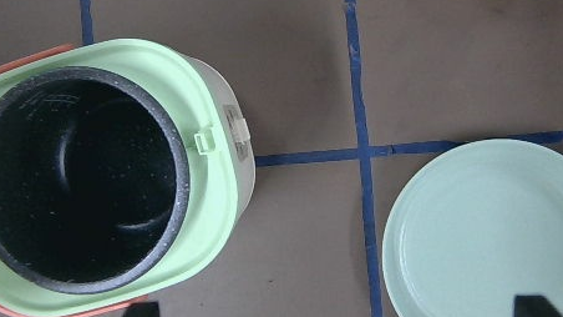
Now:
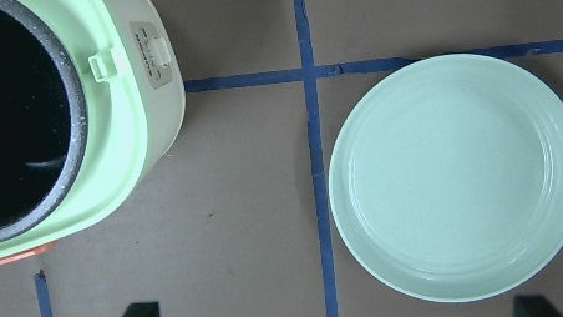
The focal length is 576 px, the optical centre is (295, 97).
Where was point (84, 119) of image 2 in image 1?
[187, 185]
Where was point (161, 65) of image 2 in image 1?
[241, 142]
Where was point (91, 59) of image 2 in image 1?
[196, 135]
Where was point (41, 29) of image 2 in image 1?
[158, 110]
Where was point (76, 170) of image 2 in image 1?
[177, 230]
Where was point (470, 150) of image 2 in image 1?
[512, 227]
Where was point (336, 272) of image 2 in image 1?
out of view
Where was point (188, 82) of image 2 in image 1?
[258, 158]
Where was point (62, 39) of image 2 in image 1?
[173, 118]
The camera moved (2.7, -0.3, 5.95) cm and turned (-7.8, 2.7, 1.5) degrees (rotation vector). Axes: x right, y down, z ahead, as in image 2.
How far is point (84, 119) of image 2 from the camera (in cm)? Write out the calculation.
Same point in image 1: (187, 185)
Lens distortion: small
Without the rotation = (187, 185) rotated by (7.8, -2.7, -1.5) degrees = (161, 110)
Shift in x = 161 - 84 = 77 px
Pixels from centre = 161 - 295 = -134 px
Depth = (focal length * move right - pixels from centre * move ahead) / shift = (576 * 2.7 - (-134) * 5.95) / 77 = (1555.2 - (-797.3)) / 77 = 2352.5 / 77 = 30.6 cm
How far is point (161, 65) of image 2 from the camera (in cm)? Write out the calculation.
Same point in image 1: (241, 142)
Lens distortion: small
Without the rotation = (241, 142) rotated by (7.8, -2.7, -1.5) degrees = (214, 65)
Shift in x = 214 - 161 = 53 px
Pixels from centre = 214 - 295 = -81 px
Depth = (focal length * move right - pixels from centre * move ahead) / shift = (576 * 2.7 - (-81) * 5.95) / 53 = (1555.2 - (-481.95)) / 53 = 2037.15 / 53 = 38.4 cm
